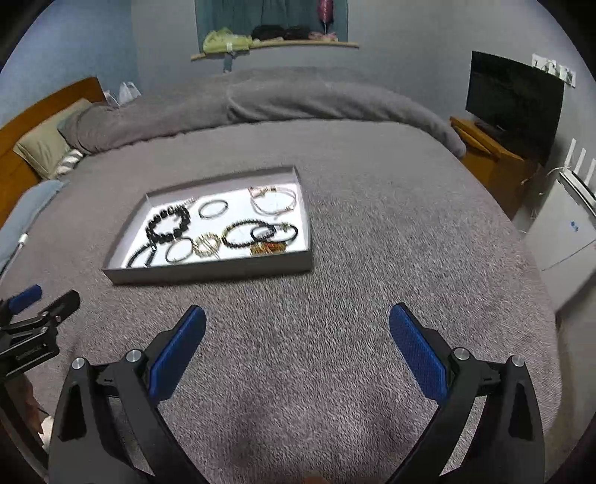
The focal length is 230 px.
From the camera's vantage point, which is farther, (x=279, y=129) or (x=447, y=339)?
(x=279, y=129)

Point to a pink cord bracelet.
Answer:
(274, 201)

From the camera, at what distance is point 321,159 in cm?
45.4

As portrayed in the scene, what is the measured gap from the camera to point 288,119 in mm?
665

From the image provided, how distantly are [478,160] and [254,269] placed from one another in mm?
1171

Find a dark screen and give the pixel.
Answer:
(514,101)

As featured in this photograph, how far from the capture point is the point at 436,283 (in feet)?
0.755

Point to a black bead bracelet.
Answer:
[168, 225]

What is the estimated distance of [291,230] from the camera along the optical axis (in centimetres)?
30.6

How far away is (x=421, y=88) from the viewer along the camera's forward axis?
66.82 inches

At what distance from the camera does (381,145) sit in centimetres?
50.0

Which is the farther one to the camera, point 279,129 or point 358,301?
point 279,129

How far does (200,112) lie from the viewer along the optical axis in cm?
68.0

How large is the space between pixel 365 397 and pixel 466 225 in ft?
0.948

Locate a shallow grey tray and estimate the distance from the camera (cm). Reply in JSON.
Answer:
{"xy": [209, 274], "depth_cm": 25.0}

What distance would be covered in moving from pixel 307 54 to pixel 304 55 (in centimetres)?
3.6

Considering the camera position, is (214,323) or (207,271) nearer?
(214,323)

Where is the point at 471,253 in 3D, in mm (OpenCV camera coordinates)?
(245, 13, 250)

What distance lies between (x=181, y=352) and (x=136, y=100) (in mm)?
1683

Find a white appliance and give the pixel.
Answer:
(563, 231)

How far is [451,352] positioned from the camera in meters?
0.064

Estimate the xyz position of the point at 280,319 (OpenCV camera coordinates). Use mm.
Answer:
(-15, 75, 220)
